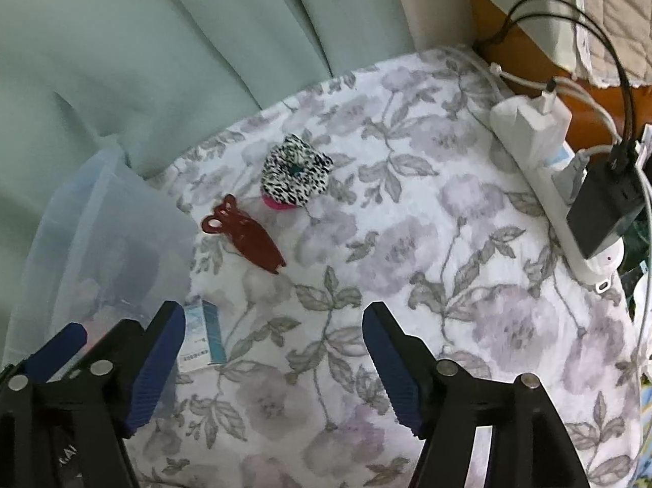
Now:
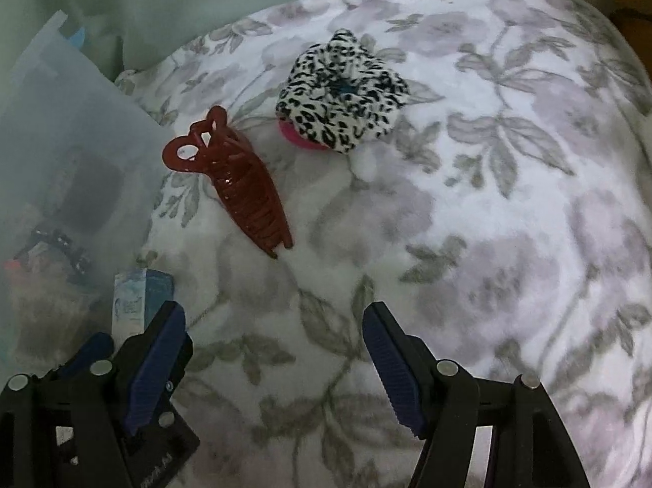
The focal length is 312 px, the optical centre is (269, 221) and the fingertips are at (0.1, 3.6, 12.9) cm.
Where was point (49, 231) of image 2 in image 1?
[111, 297]
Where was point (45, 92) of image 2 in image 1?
[118, 198]
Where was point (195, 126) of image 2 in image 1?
[217, 208]
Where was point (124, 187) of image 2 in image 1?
[161, 261]
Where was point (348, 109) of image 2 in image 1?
[299, 181]
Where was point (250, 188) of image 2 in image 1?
[255, 238]
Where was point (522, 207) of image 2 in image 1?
[407, 204]
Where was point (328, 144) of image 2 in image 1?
[292, 203]
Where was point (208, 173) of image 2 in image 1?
[229, 234]
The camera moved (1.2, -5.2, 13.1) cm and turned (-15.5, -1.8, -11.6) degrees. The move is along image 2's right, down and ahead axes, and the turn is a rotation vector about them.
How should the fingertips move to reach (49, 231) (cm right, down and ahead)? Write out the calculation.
Same point in image 1: (111, 297)
Lens distortion: too large to triangulate
Depth ≈ 17.1 cm
Right of the camera ≈ -14.8 cm
Down from the camera ≈ 0.7 cm
Offset = (right, down, depth) - fingertips = (-14.8, 0.7, 17.1) - (0.1, 3.6, 12.9) = (-14.9, -2.9, 4.2) cm
Between the fingers? no
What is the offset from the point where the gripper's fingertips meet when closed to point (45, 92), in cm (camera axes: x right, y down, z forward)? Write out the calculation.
Same point in image 1: (118, 198)
Lens distortion: too large to triangulate
Depth ≈ 14.7 cm
Right of the camera ≈ -14.2 cm
Down from the camera ≈ -8.2 cm
Offset = (right, down, depth) - fingertips = (-14.2, -8.2, 14.7) - (0.1, 3.6, 12.9) = (-14.3, -11.8, 1.8) cm
Between the fingers? no
